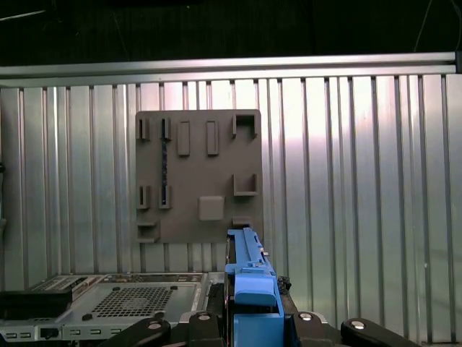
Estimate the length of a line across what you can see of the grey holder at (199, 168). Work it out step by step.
Real size ≈ 21.4 cm
Edges: (198, 110), (200, 242)
Apparent size = √((200 − 198)² + (242 − 110)²) = 132 px
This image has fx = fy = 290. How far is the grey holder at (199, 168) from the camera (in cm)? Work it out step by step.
Distance = focal length × real size / apparent size = 290 × 21.4 / 132 = 47.0 cm
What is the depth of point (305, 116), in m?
0.475
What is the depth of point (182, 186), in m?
0.464
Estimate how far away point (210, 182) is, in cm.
46.4
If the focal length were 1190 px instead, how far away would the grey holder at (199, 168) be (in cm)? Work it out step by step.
Distance = focal length × real size / apparent size = 1190 × 21.4 / 132 = 192.9 cm
